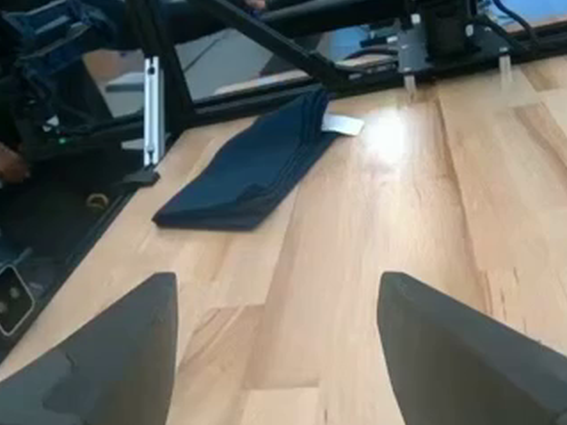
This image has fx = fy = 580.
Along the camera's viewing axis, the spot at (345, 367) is 333 mm out.
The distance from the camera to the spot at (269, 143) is 623 mm.
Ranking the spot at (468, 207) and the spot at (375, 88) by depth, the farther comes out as the spot at (375, 88).
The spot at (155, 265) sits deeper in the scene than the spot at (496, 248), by 89 mm.
